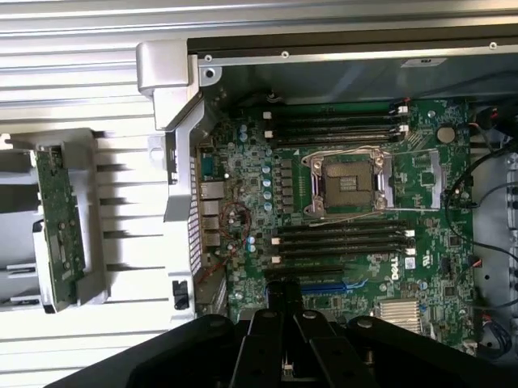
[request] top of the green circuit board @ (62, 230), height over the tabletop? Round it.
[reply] ~8 centimetres
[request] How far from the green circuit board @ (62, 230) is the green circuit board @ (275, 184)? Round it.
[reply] ~23 centimetres
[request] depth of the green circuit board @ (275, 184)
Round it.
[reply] ~36 centimetres
